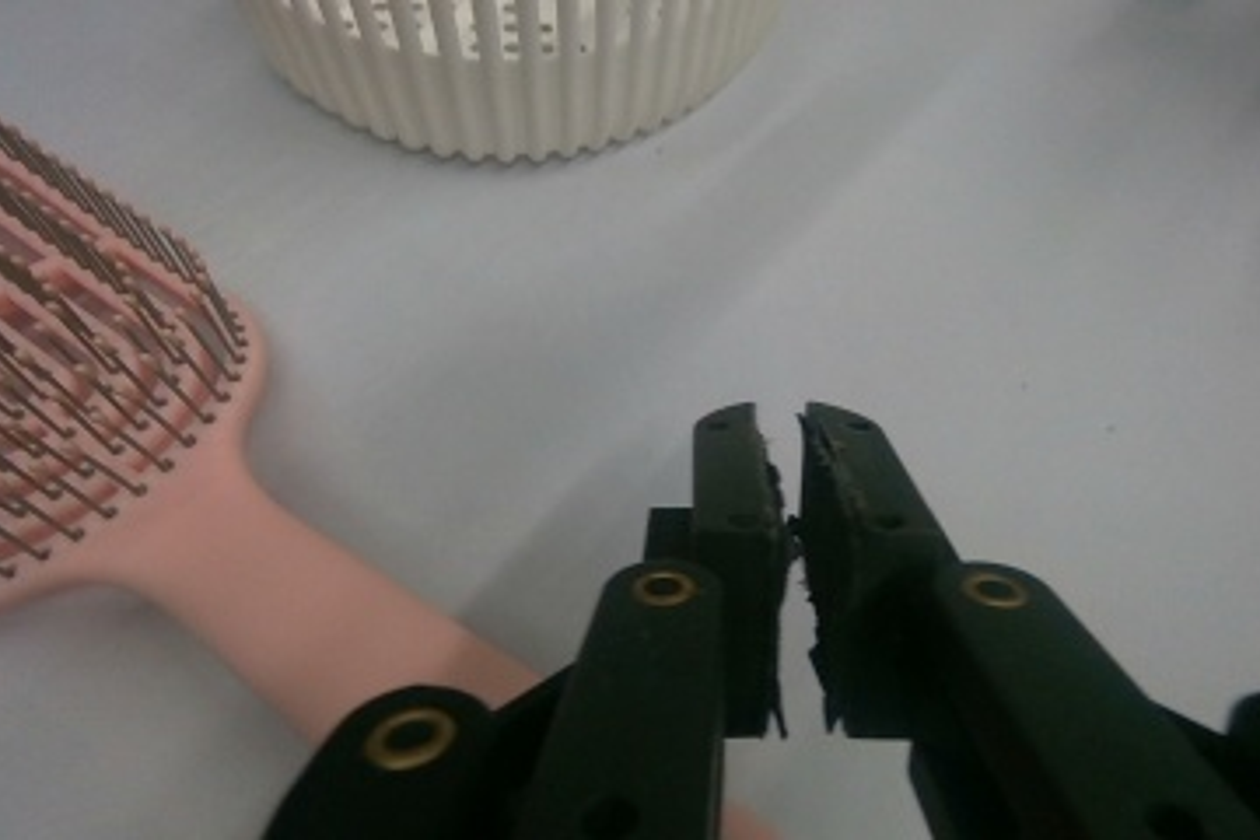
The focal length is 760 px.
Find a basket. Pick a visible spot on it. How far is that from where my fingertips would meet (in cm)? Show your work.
Where the fingertips would meet: at (779, 471), depth ≈ 11.4 cm
Basket: at (502, 71), depth ≈ 15.5 cm
Forward = object depth - fingertip depth = 15.5 - 11.4 = 4.1 cm
Right of the fingertips ≈ -5.3 cm
Down from the fingertips ≈ -7.9 cm
Straight-line distance = √(forward² + right² + down²) = √(4.1² + (-5.3)² + (-7.9)²) = 10.4 cm
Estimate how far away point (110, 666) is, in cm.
12.2
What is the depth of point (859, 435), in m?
0.097
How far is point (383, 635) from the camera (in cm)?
10.8
